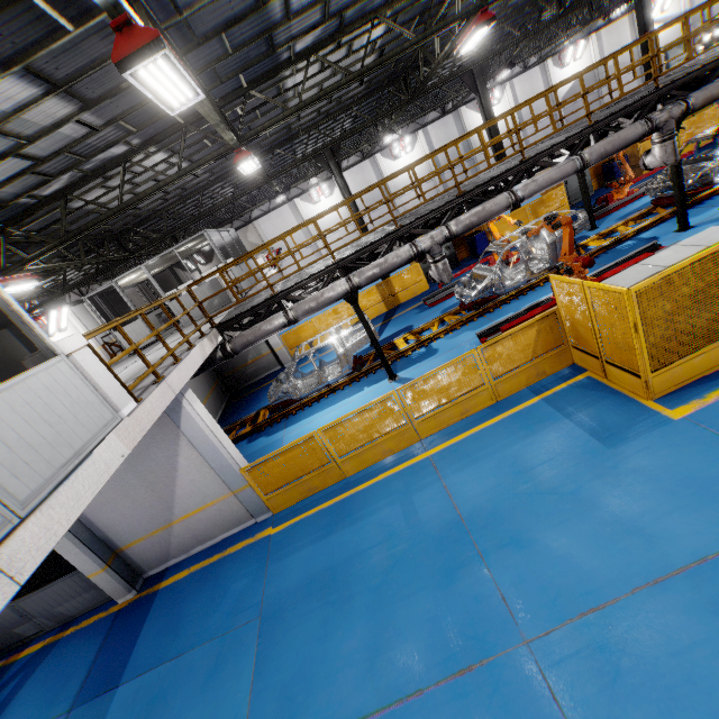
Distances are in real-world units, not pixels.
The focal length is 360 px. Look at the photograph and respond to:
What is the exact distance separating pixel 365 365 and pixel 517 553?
363 inches

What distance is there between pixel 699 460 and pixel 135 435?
8.36 meters

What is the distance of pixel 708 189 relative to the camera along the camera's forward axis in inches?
492

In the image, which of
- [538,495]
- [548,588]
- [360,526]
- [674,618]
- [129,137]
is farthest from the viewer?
[129,137]

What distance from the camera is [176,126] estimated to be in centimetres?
958

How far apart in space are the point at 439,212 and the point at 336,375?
6.20 meters

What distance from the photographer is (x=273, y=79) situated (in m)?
10.1

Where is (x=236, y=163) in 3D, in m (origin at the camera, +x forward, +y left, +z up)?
(10.20, 3.49, 5.56)

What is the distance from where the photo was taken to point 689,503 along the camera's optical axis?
4.82 meters

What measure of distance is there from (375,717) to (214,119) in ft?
33.8

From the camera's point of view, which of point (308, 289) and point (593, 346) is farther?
point (308, 289)

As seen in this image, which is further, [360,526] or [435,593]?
[360,526]

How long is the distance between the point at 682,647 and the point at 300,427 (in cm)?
986

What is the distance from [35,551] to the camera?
348 cm

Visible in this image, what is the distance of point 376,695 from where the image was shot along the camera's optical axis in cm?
461

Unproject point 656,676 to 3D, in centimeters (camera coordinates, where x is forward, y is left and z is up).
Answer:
(365, -301, -322)

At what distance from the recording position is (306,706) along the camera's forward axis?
16.0 ft

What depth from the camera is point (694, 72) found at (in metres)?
9.80

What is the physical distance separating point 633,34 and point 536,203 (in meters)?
27.1

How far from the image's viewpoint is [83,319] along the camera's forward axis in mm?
23609

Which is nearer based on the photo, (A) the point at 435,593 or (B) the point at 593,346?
(A) the point at 435,593

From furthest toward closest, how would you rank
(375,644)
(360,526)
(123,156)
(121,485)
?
(123,156) > (121,485) > (360,526) > (375,644)

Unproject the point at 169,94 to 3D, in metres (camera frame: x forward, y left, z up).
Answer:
(4.98, 2.64, 3.67)
